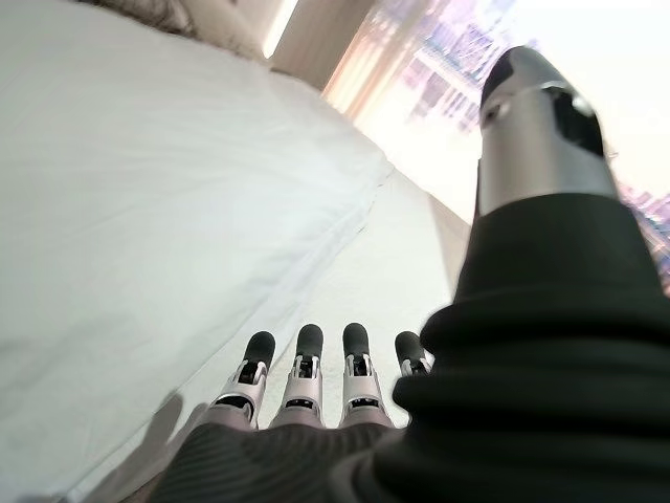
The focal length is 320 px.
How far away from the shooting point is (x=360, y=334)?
145 mm

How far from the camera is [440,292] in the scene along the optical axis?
1.926ft

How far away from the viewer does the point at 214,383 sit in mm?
274
